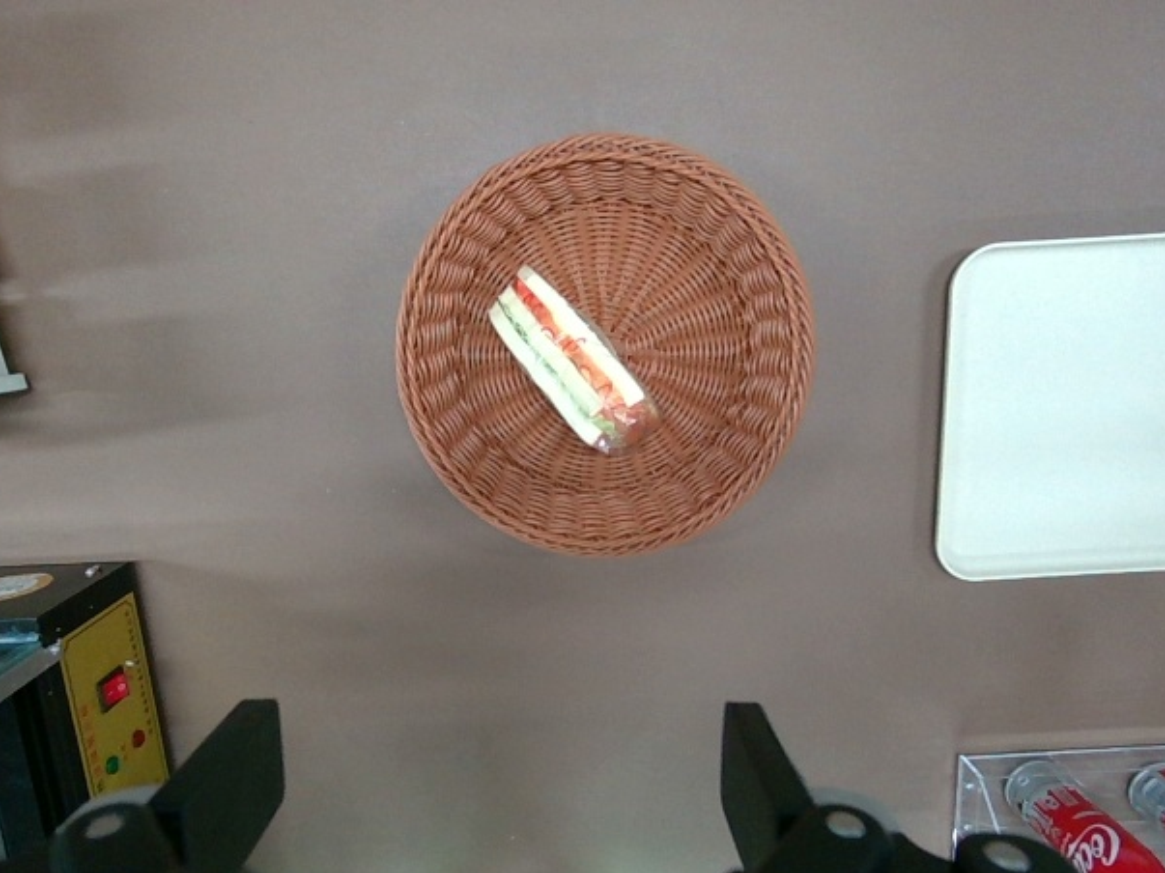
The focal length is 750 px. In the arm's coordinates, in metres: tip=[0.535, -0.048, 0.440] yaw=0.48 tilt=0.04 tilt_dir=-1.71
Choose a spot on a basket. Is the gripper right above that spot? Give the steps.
Basket: pixel (715, 466)
Going straight down, the gripper lands at: (556, 433)
Offset right in the picture ≈ 0.121 m
Offset up in the picture ≈ -0.023 m
Picture right, in the arm's axes = (cos(yaw), sin(yaw)) = (cos(0.48), sin(0.48)) = (0.887, 0.462)
Picture up, in the arm's axes = (-sin(yaw), cos(yaw)) = (-0.462, 0.887)
Move = offset right · picture right + offset up · picture up = 0.121 · (0.887, 0.462) + (-0.023) · (-0.462, 0.887) = (0.118, 0.036) m
New position = tip + move = (0.535, -0.048) + (0.118, 0.036) = (0.653, -0.012) m
Distance to move = √(0.118² + 0.036²) = 0.123 m
Lined up (within 0.02 m)? 0.123 ≥ 0.02, so no
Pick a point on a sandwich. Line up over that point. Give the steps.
Sandwich: pixel (570, 362)
Going straight down, the gripper lands at: (556, 433)
Offset right in the picture ≈ 0.012 m
Offset up in the picture ≈ 0.059 m
Picture right, in the arm's axes = (cos(yaw), sin(yaw)) = (cos(0.48), sin(0.48)) = (0.887, 0.462)
Picture up, in the arm's axes = (-sin(yaw), cos(yaw)) = (-0.462, 0.887)
Move = offset right · picture right + offset up · picture up = 0.012 · (0.887, 0.462) + 0.059 · (-0.462, 0.887) = (-0.017, 0.058) m
New position = tip + move = (0.535, -0.048) + (-0.017, 0.058) = (0.518, 0.010) m
Distance to move = √((-0.017)² + 0.058²) = 0.060 m
Already lined up (within 0.02 m)? 0.060 ≥ 0.02, so no
